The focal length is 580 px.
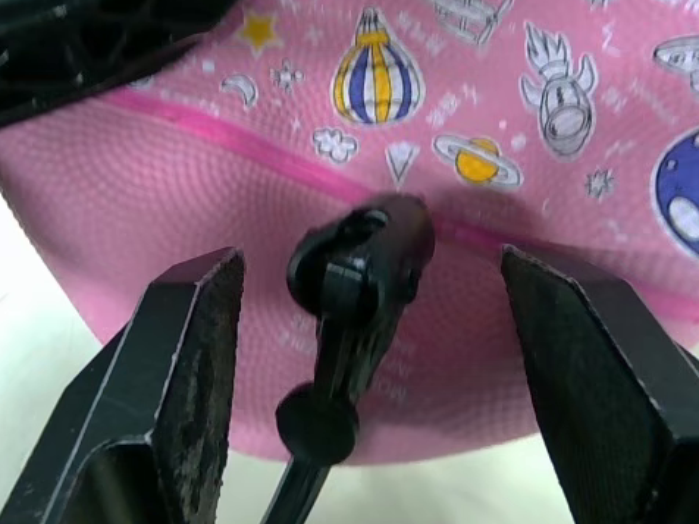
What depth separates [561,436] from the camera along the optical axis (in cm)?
7.9

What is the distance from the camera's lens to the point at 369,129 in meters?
0.112

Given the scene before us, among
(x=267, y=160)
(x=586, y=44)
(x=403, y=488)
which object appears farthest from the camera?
(x=403, y=488)

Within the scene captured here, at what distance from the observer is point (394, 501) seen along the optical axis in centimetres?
17.7

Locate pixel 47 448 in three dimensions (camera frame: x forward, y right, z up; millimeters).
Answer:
(57, -30, -19)

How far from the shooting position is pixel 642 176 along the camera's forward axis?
9.2 centimetres

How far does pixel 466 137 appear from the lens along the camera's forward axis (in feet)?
0.345

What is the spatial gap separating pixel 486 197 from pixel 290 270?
42 mm

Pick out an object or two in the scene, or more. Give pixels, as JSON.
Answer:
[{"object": "needle", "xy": [359, 266]}]

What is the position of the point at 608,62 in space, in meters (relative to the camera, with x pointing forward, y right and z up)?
(0.089, 0.040, 0.031)

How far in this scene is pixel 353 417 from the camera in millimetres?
90

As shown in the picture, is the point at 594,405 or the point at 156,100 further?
the point at 156,100

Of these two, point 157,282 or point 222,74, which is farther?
point 222,74

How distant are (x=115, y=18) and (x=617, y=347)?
0.092m

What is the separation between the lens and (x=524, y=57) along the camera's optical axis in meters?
0.095

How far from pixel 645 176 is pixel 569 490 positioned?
48mm

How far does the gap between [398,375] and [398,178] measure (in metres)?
0.037

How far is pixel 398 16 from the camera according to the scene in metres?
0.101
